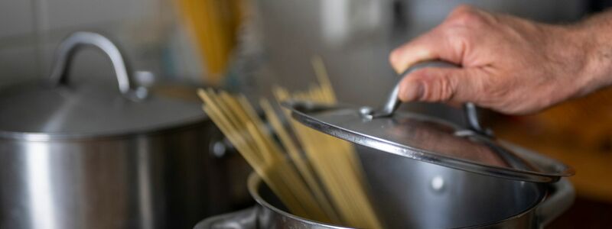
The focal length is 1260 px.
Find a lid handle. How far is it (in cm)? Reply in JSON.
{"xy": [395, 101], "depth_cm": 99.8}
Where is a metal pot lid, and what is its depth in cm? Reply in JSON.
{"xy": [428, 139], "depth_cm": 95.1}
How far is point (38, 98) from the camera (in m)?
1.13
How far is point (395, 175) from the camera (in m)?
1.12
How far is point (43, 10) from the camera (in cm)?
129.6
